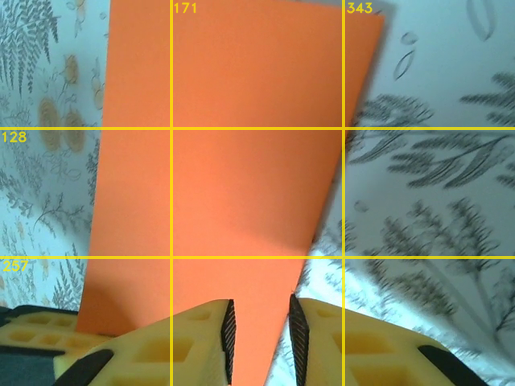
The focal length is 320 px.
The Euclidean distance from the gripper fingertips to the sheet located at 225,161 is 0.056 metres.
